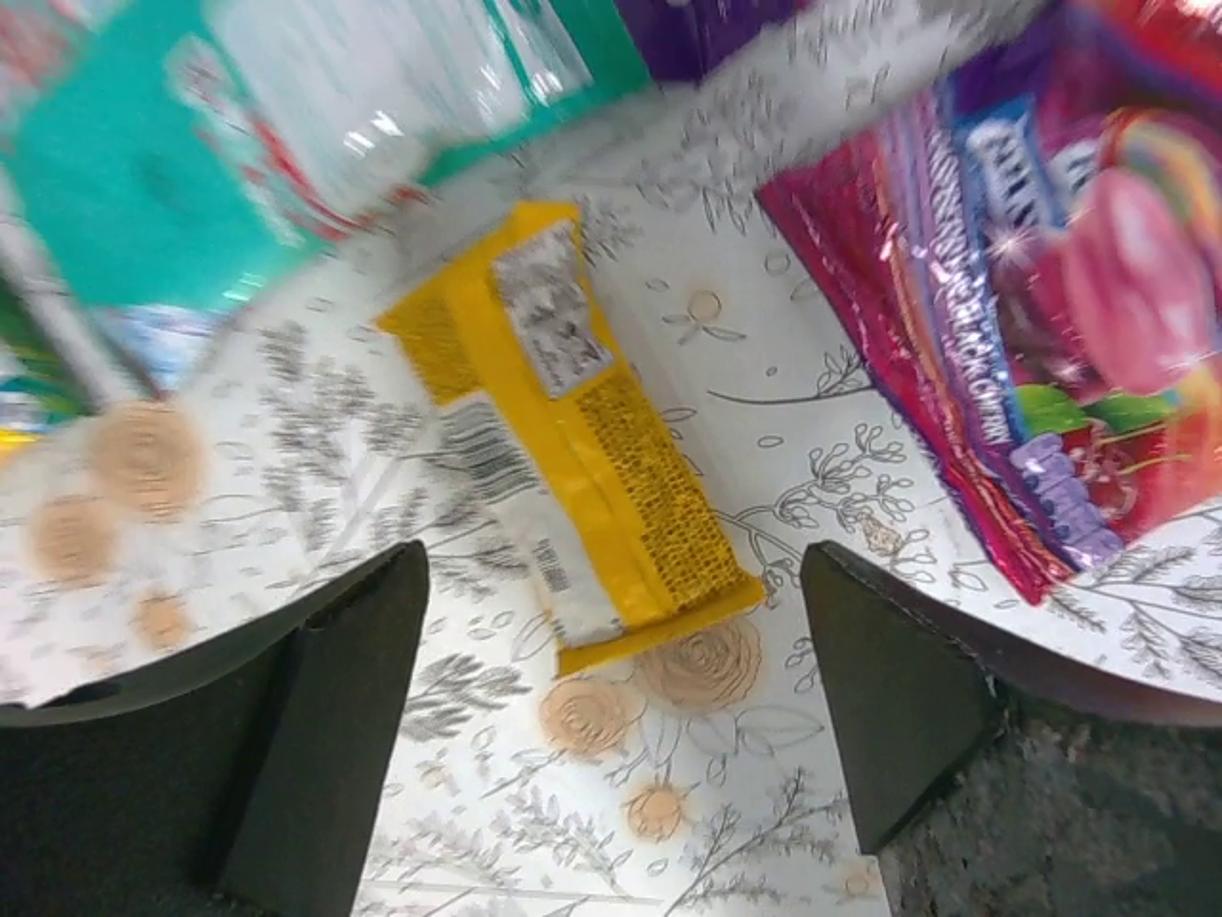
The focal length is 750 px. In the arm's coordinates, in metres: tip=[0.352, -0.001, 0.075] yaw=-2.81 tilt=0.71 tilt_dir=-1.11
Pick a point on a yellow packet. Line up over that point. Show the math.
Yellow packet: at (558, 434)
Spot straight below the gripper: (638, 503)
Error right in the image ~ -0.020 m
Error up in the image ~ 0.019 m
Image right, in the arm's axes = (cos(yaw), sin(yaw)) = (cos(-2.81), sin(-2.81)) = (-0.946, -0.326)
Image up, in the arm's axes = (-sin(yaw), cos(yaw)) = (0.326, -0.946)
Move = error right * image right + error up * image up = -0.020 * (-0.946, -0.326) + 0.019 * (0.326, -0.946) = (0.025, -0.011) m
New position = tip + move = (0.352, -0.001) + (0.025, -0.011) = (0.377, -0.012) m
Length of the move = sqrt(0.025**2 + (-0.011)**2) = 0.027 m
Lined up to begin with (within 0.02 m)? 0.027 >= 0.02, so no
